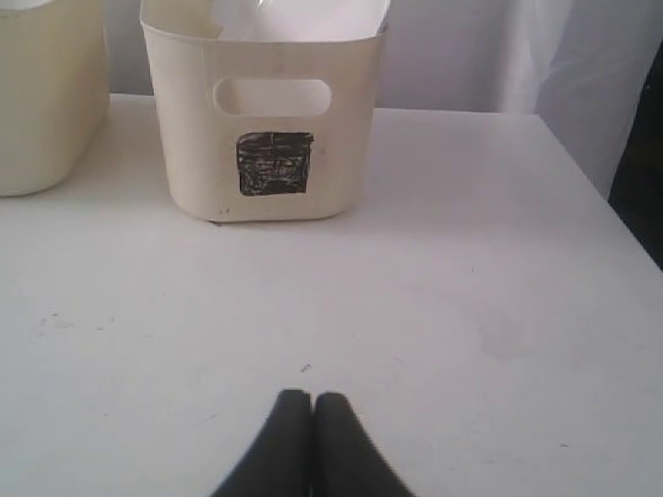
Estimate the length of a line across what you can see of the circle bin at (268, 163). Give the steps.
Actual span: about 15.1 cm
Edges: (158, 103), (369, 132)
Span in pixels = sqrt((369 - 158)^2 + (132 - 103)^2) = 213 px
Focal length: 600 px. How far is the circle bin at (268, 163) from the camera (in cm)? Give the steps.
Distance from the camera = focal length * actual span / span in pixels = 600 * 15.1 / 213 = 42.5 cm
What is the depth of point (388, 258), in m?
0.469
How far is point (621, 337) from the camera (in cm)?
40.3
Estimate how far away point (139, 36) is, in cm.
72.2
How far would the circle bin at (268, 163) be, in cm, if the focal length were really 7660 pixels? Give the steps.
Distance from the camera = focal length * actual span / span in pixels = 7660 * 15.1 / 213 = 543.0 cm
